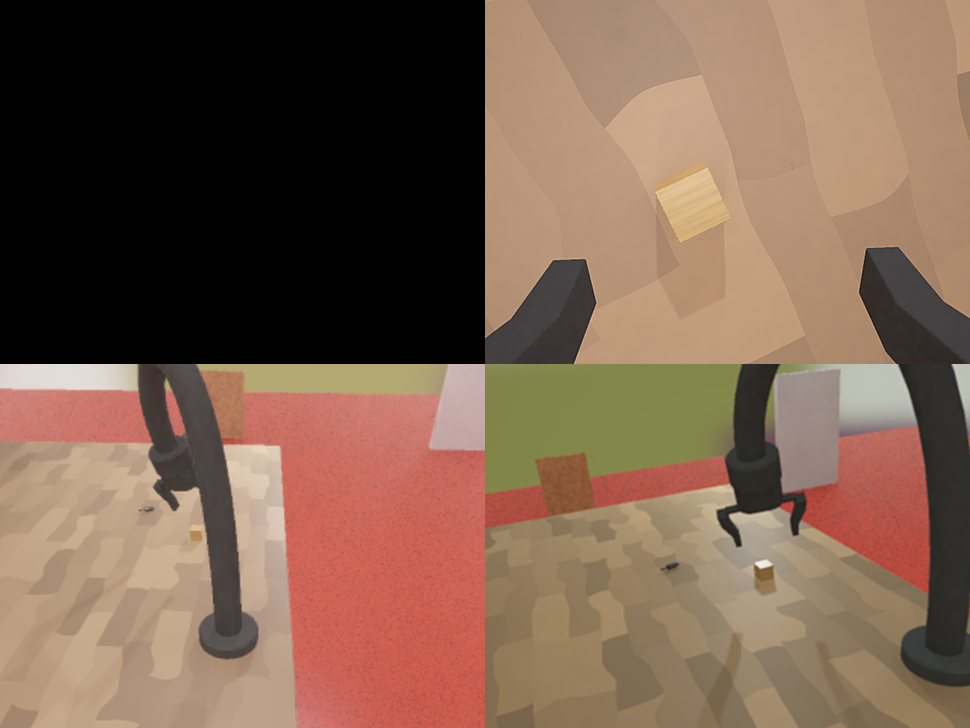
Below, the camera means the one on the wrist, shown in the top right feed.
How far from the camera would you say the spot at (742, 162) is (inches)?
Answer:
7.2 in
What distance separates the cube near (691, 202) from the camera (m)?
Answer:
0.158 m
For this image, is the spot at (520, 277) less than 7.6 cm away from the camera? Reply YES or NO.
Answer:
NO
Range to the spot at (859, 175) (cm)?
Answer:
19.2 cm
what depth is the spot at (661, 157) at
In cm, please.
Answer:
17.7 cm
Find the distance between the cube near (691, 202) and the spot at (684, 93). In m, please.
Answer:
0.050 m
